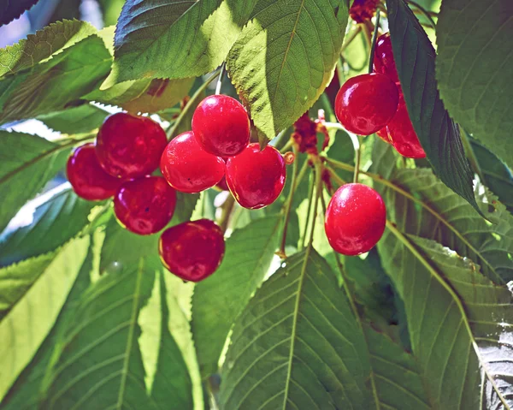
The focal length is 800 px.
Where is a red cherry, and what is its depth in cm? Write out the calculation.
Location: (355, 219)
Opposite edges: (346, 254), (362, 185)
Size in the image = √((362 - 346)² + (254 - 185)²) = 71 px
Real size ≈ 2.1 cm
Distance = focal length × real size / size in the image = 800 × 2.1 / 71 = 23.7 cm
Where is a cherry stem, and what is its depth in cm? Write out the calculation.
Location: (290, 201)
Opposite edges: (280, 257), (295, 145)
Size in the image = √((295 - 280)² + (257 - 145)²) = 113 px
Real size ≈ 4.1 cm
Distance = focal length × real size / size in the image = 800 × 4.1 / 113 = 29.0 cm
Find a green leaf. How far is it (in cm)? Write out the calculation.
Location: (230, 288)
Opposite edges: (201, 373), (266, 217)
Size in the image = √((266 - 201)² + (373 - 217)²) = 169 px
Real size ≈ 6.4 cm
Distance = focal length × real size / size in the image = 800 × 6.4 / 169 = 30.3 cm
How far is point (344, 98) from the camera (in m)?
0.225
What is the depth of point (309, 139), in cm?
29.0
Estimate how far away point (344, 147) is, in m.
0.331
